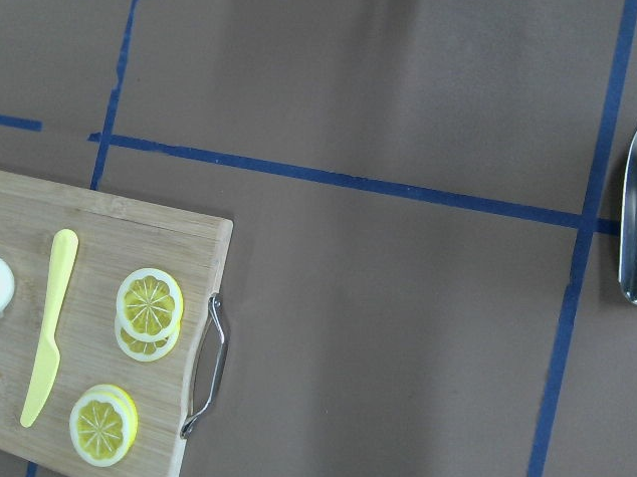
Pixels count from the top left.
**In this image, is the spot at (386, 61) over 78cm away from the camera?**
No

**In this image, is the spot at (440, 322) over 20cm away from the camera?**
Yes

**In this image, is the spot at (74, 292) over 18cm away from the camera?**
Yes

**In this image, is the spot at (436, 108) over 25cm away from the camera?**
Yes

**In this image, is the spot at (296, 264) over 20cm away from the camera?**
Yes

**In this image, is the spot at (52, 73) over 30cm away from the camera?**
Yes

